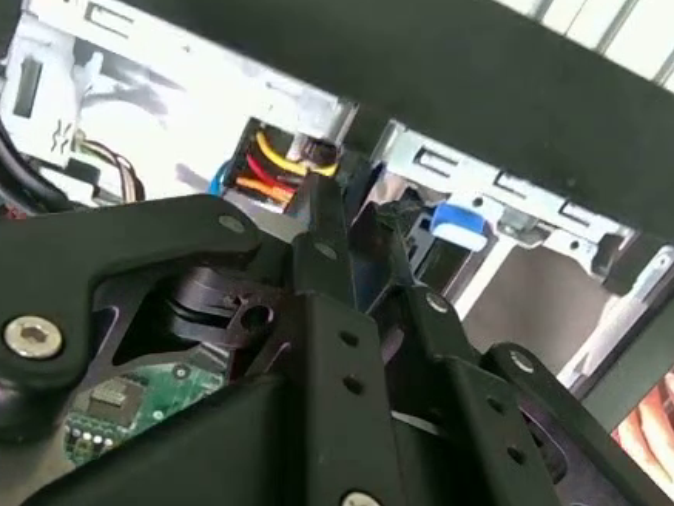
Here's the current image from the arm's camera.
Is point (602, 482) further back in the scene than point (372, 239)? Yes or no?
no
Is point (532, 125) further back in the scene than point (10, 502)? Yes or no?
yes
Is point (144, 111) further back in the scene than point (111, 434)? Yes or no?
no
please estimate depth for point (151, 56)
[m]
0.149
